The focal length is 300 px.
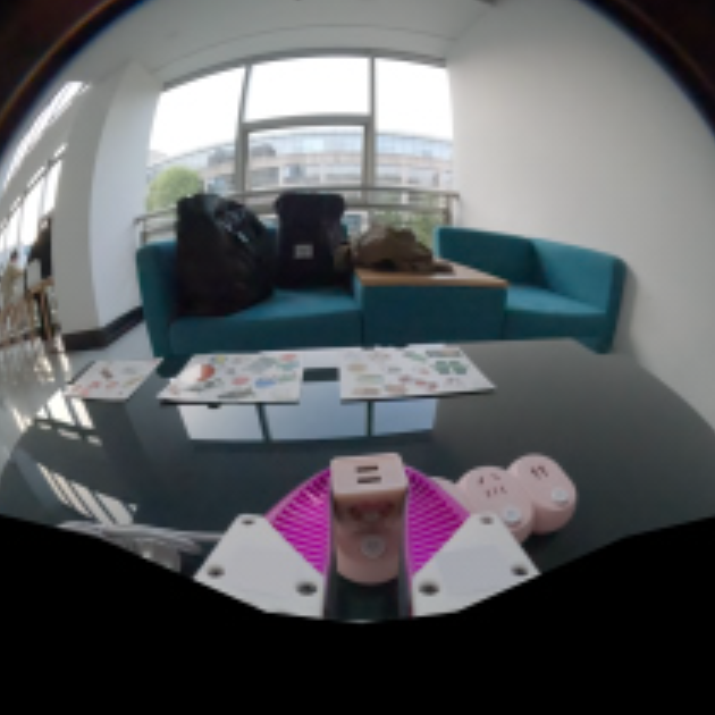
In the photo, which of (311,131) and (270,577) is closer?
(270,577)

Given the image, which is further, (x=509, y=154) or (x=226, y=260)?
(x=509, y=154)

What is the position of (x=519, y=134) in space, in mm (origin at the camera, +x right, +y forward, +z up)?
(1068, 1305, 1475)

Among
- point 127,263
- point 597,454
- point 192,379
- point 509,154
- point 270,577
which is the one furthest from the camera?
point 127,263

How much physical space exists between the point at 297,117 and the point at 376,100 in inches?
31.86

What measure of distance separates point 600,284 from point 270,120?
309.2cm

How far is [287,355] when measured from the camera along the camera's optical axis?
0.477m

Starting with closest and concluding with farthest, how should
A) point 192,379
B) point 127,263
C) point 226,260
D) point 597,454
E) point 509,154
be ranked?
point 597,454 < point 192,379 < point 226,260 < point 509,154 < point 127,263

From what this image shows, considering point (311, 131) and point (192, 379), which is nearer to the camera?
point (192, 379)

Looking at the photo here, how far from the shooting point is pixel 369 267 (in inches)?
36.55

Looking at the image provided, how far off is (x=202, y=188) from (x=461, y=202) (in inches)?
100.79

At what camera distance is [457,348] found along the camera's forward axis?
49.7cm

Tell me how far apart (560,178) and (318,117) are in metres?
2.335

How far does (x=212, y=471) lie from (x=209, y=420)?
0.291ft

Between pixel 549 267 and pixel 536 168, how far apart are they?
0.691 meters

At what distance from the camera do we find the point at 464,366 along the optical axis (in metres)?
0.438

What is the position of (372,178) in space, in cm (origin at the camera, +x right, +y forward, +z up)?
(14.2, 249.0, 171.3)

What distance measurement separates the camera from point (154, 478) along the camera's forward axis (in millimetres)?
220

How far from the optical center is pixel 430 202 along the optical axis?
2543 mm

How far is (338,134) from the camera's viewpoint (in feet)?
7.599

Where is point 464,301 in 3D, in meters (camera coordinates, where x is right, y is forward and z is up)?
(0.306, 0.804, 0.160)

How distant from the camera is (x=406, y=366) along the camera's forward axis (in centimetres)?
44.1

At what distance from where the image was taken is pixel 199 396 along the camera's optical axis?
360 millimetres
